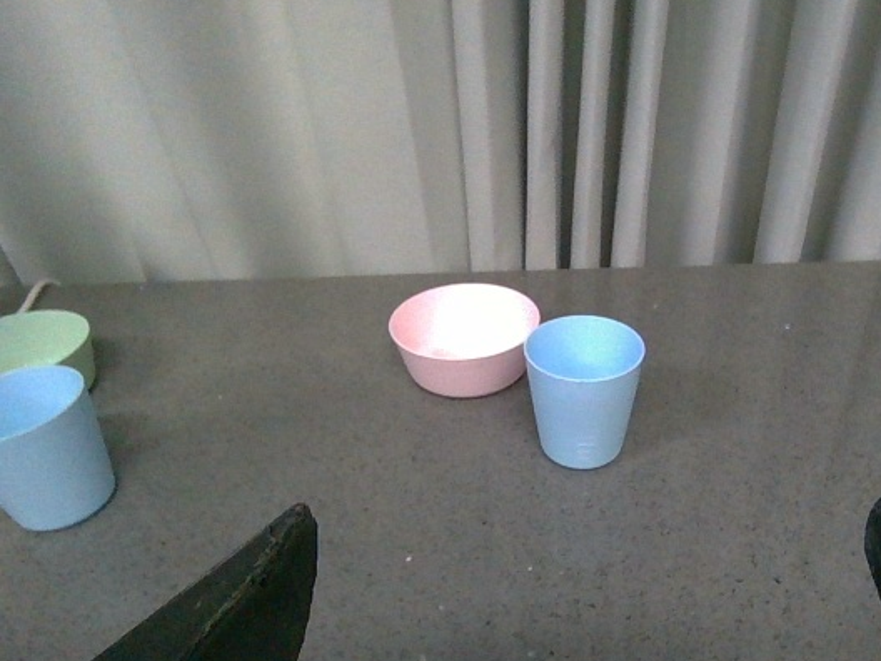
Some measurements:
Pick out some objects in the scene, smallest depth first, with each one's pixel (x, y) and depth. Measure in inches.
- light blue cup: [55, 466], 15.1 in
- light blue cup: [583, 371], 18.1 in
- light green bowl: [30, 338], 21.9 in
- pink bowl: [458, 339], 22.7 in

